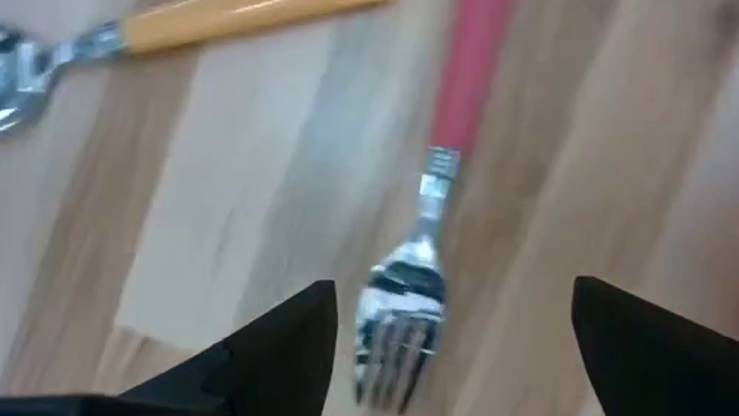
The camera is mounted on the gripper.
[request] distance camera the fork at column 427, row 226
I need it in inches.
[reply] It's about 6.5 inches away.
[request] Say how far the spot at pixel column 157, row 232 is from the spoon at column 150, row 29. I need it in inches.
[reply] 2.8 inches or so.
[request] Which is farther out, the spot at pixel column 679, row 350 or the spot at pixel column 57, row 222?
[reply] It's the spot at pixel column 57, row 222.
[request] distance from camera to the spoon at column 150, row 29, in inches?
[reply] That's 6.6 inches.
